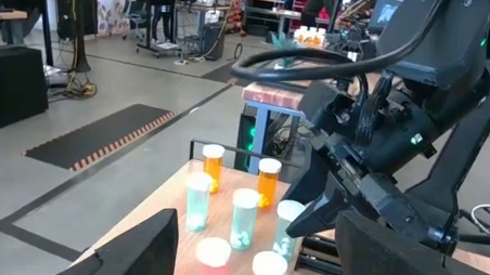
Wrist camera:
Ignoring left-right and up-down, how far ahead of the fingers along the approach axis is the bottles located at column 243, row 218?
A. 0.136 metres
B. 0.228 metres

B

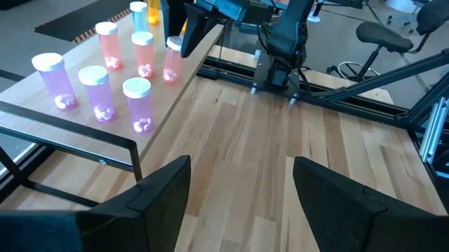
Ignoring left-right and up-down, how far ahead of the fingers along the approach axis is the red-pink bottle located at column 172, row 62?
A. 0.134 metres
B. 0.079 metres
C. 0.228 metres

C

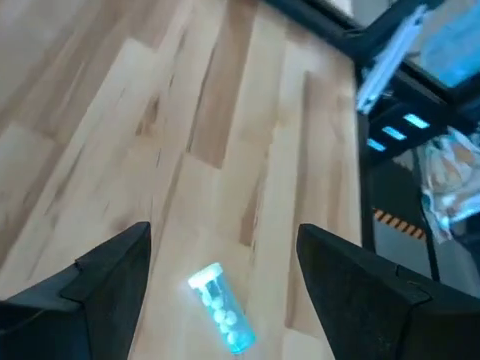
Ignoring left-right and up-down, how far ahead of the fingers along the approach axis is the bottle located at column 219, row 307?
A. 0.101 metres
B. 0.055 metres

A

